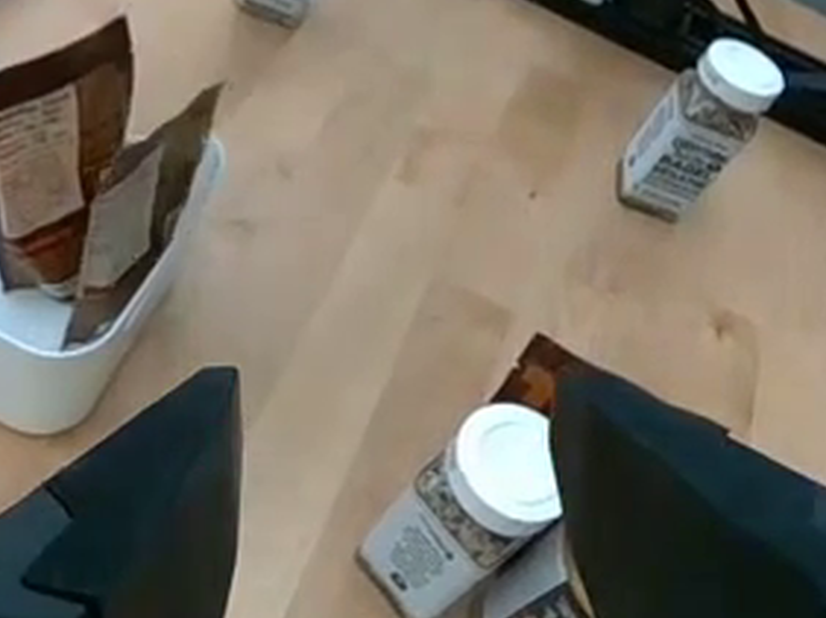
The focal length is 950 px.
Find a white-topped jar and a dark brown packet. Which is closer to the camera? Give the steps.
White-topped jar: pixel (698, 127), depth: about 53.0 cm
Dark brown packet: pixel (54, 98), depth: about 35.2 cm
Compare the depths: 35.2 < 53.0
Answer: dark brown packet
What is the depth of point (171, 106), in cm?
53.5
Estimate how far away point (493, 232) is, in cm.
54.1
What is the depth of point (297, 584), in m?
0.389
